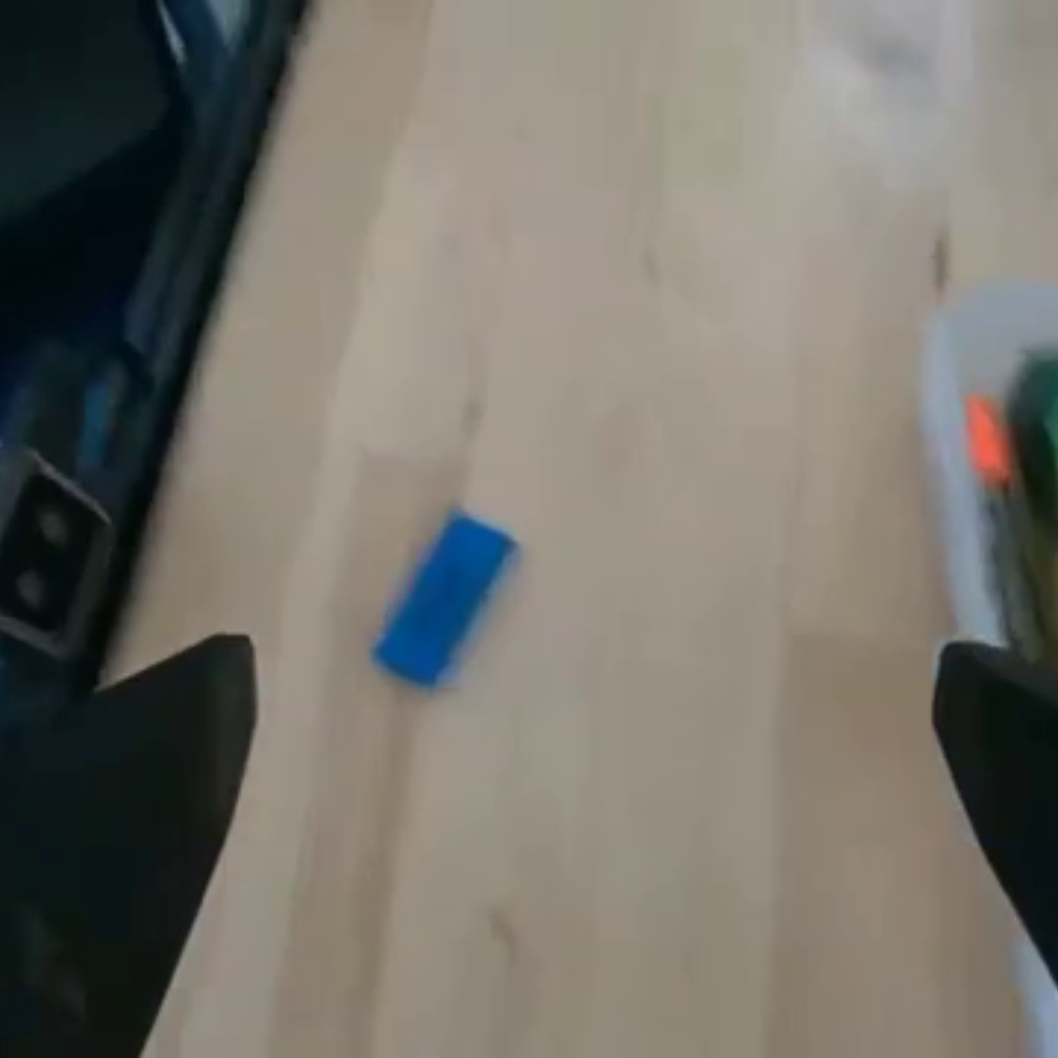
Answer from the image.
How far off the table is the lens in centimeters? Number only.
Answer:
25.0
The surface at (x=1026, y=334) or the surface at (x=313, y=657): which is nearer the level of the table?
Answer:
surface at (x=313, y=657)
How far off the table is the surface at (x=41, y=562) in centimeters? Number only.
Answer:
3.2
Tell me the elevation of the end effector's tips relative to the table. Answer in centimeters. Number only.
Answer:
14.2
